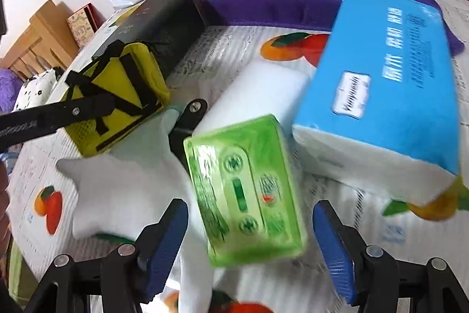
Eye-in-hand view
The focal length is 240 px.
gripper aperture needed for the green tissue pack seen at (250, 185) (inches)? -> about 1.9 in
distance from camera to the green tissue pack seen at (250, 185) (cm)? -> about 10.7 cm
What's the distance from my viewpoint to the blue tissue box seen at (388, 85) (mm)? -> about 102 mm
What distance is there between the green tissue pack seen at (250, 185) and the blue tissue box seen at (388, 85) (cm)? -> about 8.5 cm
